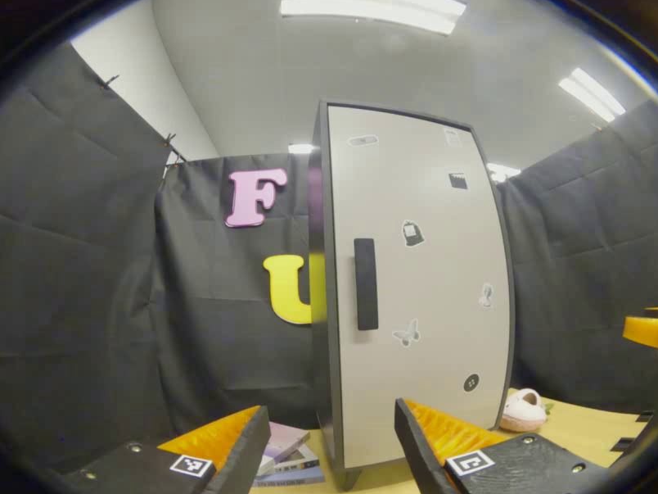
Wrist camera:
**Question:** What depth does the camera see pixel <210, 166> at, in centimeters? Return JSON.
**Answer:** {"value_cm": 130.8}

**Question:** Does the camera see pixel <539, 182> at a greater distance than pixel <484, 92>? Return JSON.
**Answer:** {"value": false}

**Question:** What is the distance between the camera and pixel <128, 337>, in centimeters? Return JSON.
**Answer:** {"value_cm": 72.1}

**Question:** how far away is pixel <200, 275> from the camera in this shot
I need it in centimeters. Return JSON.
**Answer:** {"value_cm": 103.6}

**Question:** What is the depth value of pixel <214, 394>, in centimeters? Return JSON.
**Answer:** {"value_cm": 84.4}

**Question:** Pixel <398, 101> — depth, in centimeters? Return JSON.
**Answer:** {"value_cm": 218.3}

